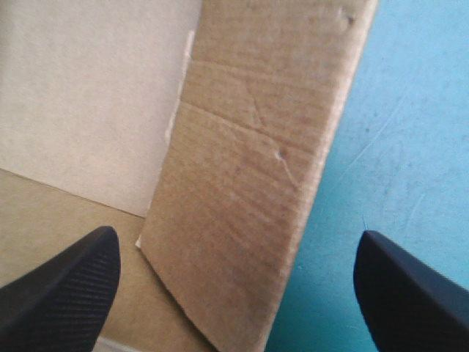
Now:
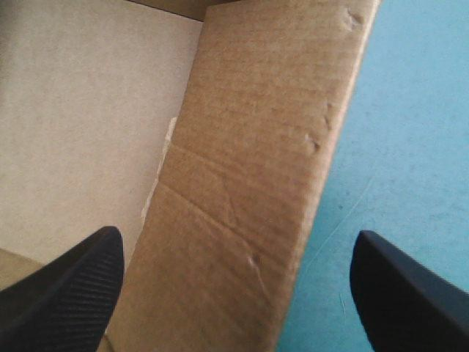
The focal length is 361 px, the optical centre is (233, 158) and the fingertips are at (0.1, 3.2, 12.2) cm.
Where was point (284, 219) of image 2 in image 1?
[313, 107]
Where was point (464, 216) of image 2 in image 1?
out of view
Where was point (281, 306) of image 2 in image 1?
[309, 190]
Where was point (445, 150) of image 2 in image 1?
out of view
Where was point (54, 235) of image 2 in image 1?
[78, 164]
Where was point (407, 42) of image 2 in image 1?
out of view
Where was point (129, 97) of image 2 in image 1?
[141, 18]
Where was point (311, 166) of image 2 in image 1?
[345, 44]
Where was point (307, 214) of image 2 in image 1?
[338, 97]
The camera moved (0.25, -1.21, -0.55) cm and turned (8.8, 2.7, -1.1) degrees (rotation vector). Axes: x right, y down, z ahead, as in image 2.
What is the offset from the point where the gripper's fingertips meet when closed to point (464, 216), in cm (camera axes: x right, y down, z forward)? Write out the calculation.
Match in image 1: out of view, so can't triangulate
Depth ≈ 21.2 cm
Right of the camera ≈ 13.4 cm
Down from the camera ≈ 3.4 cm
Offset = (right, down, depth) - fingertips = (13.4, 3.4, 21.2) - (0.1, 3.2, 12.2) = (13.3, 0.2, 9.0) cm
Would the fingertips close on that exact spot? no
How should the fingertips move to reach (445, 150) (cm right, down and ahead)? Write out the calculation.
Match in image 1: out of view, so can't triangulate
Depth ≈ 21.4 cm
Right of the camera ≈ 12.4 cm
Down from the camera ≈ -0.5 cm
Offset = (right, down, depth) - fingertips = (12.4, -0.5, 21.4) - (0.1, 3.2, 12.2) = (12.3, -3.7, 9.2) cm
Would the fingertips close on that exact spot? no
